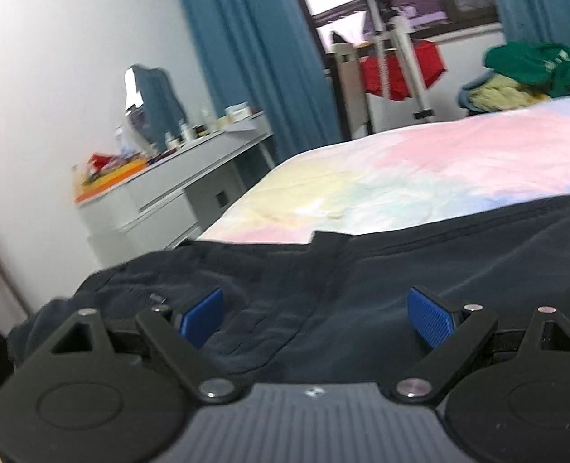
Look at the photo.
Pixel (42, 245) has a depth from the camera of 1.3 metres.
The image puts pixel (197, 141) at a depth of 1.6 metres.
The scene depth at pixel (263, 10) is 1.8 metres.
In camera coordinates, pixel (152, 38) has a depth of 1.9 metres.
The actual distance between pixel (152, 38) and pixel (197, 141) is close to 1.0 metres.
Of the pair pixel (47, 171) and pixel (303, 61), the one farther out is pixel (303, 61).
The scene depth at pixel (88, 121) is 1.6 metres.
